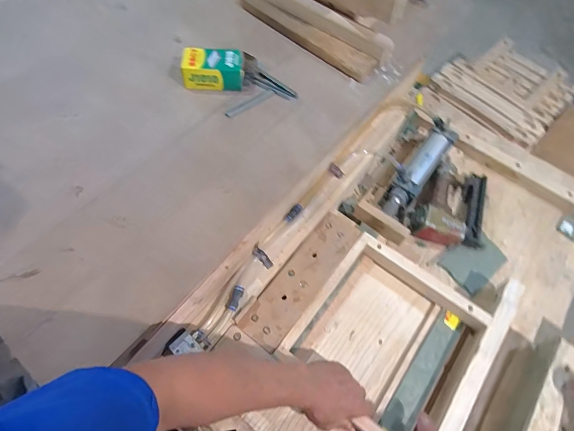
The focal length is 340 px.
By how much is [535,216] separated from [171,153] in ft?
2.623

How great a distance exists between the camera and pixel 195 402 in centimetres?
36.2

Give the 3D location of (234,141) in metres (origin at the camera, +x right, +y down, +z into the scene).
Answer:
(-0.100, -0.140, 0.650)

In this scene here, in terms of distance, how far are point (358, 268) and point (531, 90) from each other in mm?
1733

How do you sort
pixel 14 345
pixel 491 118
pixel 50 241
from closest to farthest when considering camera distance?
pixel 14 345, pixel 50 241, pixel 491 118

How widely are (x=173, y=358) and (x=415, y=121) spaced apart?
790mm

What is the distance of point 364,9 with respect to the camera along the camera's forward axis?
0.721 metres

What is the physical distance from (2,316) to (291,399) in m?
0.426

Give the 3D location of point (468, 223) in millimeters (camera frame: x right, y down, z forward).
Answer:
(400, 17, 755)

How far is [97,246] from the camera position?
555 millimetres

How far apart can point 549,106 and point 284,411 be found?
2.026m

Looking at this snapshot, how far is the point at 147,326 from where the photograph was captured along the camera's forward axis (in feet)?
1.647

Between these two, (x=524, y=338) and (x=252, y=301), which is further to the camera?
(x=524, y=338)

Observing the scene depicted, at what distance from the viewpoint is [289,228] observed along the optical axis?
0.654m

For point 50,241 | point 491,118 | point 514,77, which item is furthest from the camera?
point 514,77

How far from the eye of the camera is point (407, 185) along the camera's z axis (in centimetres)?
73.0

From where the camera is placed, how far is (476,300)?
0.706 m

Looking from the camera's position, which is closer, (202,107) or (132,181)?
(132,181)

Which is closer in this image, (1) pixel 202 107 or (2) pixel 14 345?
(2) pixel 14 345

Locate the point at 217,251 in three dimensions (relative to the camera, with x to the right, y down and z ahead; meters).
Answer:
(-0.118, 0.061, 0.583)

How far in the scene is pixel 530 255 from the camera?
0.758m

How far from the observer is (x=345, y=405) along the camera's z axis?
0.512 m

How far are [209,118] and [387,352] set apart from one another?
558 millimetres
